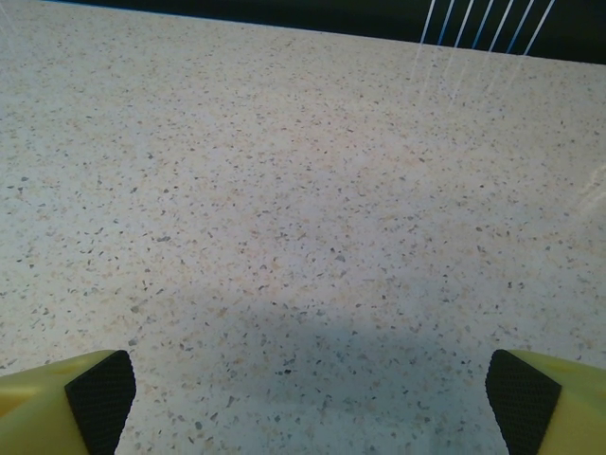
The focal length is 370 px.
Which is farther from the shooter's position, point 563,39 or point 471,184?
point 563,39

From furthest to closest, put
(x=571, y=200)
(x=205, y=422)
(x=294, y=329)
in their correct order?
(x=571, y=200) > (x=294, y=329) > (x=205, y=422)

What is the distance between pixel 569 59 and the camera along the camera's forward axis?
39.6 centimetres

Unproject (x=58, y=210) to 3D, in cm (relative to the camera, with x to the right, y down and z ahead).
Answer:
(-14.8, -1.2, 22.1)

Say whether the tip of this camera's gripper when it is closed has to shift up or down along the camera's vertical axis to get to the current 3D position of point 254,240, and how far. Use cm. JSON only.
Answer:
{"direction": "up", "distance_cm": 2.9}

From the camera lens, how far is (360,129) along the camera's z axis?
284 millimetres

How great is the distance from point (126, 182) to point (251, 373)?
0.491 ft

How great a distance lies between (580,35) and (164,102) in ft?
1.369

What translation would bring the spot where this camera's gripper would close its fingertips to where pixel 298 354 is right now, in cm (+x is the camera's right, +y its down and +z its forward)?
(-0.4, 2.4, 8.2)

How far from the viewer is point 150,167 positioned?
0.813 feet

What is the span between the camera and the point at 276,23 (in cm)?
42.0

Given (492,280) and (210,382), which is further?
(492,280)

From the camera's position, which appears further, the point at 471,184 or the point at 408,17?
the point at 408,17

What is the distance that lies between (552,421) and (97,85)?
0.357m

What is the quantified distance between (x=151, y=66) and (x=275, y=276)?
243 mm

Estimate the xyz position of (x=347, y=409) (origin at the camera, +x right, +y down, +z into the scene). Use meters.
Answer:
(0.019, 0.078, 0.161)

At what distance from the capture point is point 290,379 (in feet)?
0.551

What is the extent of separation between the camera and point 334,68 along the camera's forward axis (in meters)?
0.339

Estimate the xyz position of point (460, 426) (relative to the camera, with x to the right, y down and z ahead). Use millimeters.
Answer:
(68, 84, 159)

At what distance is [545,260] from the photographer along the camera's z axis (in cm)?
21.6

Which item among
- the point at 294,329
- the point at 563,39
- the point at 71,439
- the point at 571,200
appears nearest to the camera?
the point at 71,439

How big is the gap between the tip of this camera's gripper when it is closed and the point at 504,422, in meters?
0.047

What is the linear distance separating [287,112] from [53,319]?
0.209m

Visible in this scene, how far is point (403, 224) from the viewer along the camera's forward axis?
22.8cm

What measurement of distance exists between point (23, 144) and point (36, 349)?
0.525ft

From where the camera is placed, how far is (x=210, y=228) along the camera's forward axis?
0.718 feet

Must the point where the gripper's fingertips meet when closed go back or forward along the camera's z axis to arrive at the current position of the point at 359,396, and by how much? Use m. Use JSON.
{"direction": "forward", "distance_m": 0.072}
